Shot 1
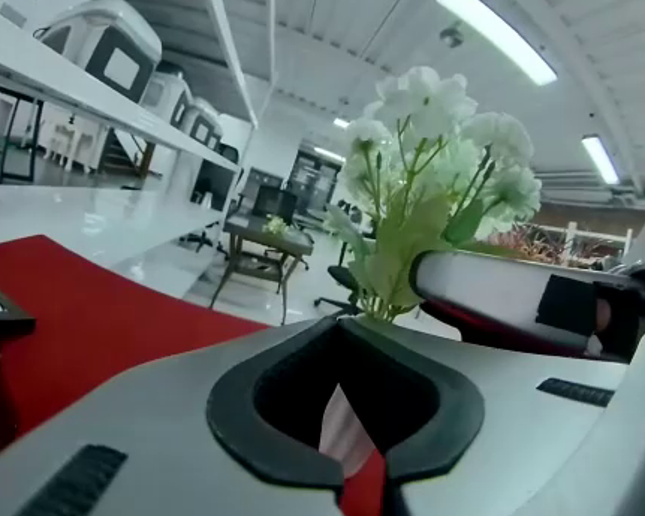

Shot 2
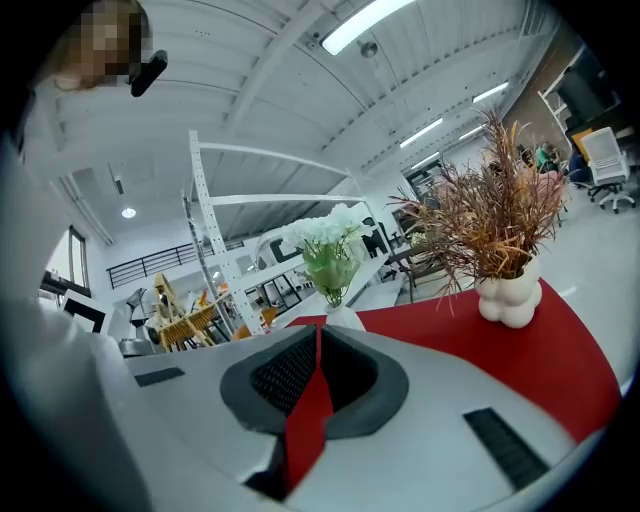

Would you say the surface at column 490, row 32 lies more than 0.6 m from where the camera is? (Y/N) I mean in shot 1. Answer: Y
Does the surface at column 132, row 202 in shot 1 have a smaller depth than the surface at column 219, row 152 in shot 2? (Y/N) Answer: N
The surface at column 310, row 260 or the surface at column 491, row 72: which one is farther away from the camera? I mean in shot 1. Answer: surface at column 310, row 260
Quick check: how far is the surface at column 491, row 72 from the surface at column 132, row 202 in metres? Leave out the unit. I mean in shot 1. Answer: 3.26
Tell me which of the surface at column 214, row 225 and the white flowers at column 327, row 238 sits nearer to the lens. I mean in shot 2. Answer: white flowers at column 327, row 238
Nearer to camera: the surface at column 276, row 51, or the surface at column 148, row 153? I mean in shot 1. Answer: surface at column 276, row 51
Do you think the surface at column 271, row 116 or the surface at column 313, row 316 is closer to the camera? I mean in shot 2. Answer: surface at column 313, row 316
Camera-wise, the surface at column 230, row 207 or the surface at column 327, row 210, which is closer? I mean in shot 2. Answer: surface at column 230, row 207
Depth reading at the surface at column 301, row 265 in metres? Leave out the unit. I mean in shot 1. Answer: 3.27
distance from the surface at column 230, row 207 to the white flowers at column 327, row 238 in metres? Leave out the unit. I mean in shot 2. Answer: 0.77
